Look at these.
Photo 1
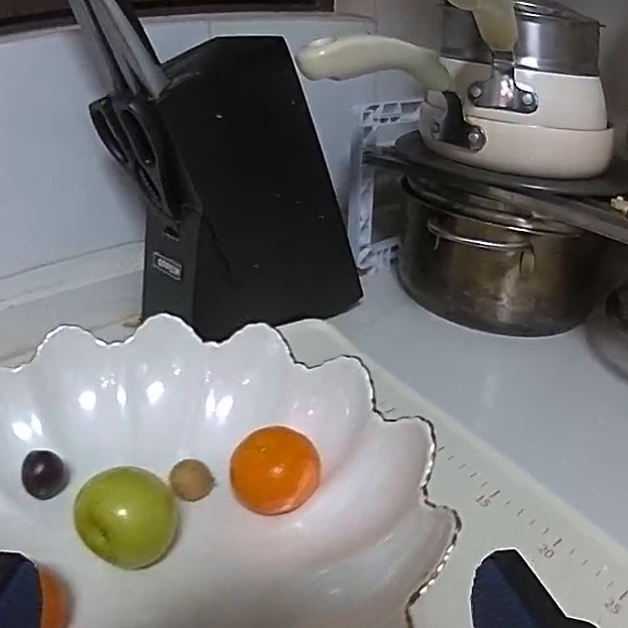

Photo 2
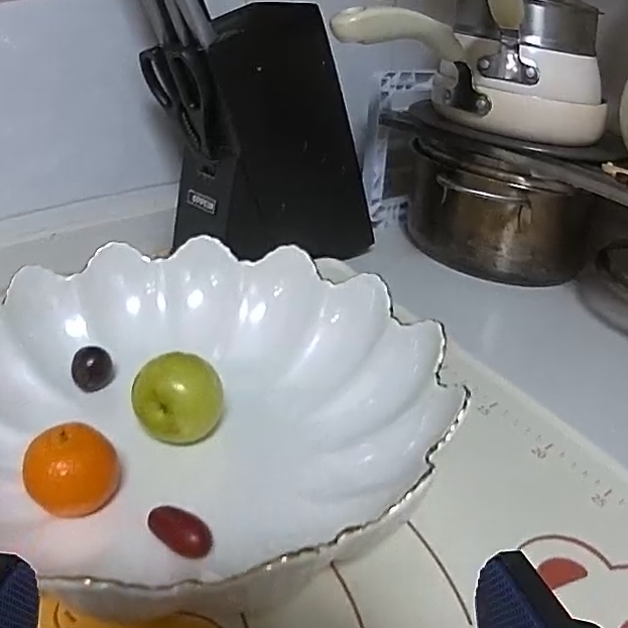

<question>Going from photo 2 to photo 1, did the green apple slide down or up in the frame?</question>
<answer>down</answer>
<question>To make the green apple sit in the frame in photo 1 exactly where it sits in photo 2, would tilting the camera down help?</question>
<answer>yes</answer>
